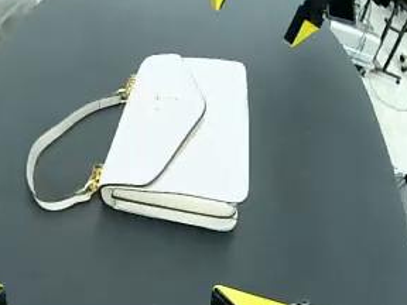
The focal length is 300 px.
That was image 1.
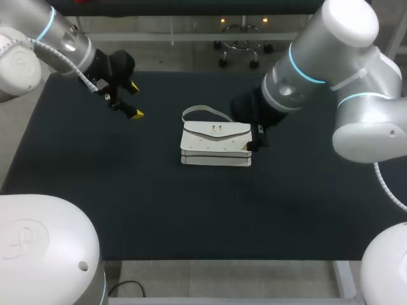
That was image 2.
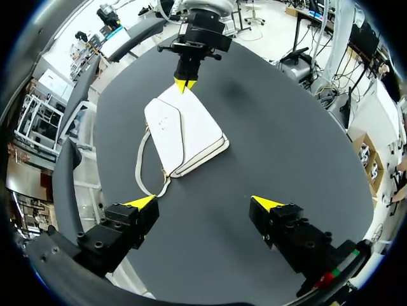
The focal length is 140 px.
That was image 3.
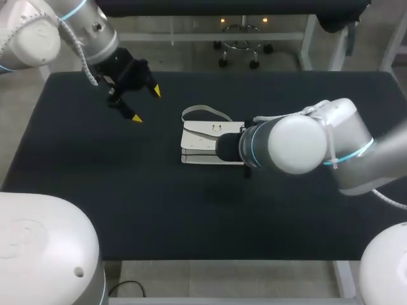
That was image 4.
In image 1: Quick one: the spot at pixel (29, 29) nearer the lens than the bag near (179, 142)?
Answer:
No.
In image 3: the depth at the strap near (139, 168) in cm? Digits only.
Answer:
33.0
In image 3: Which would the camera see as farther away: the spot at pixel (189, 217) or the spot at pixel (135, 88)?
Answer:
spot at pixel (135, 88)
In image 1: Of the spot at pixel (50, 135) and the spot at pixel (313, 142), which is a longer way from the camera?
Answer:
spot at pixel (313, 142)
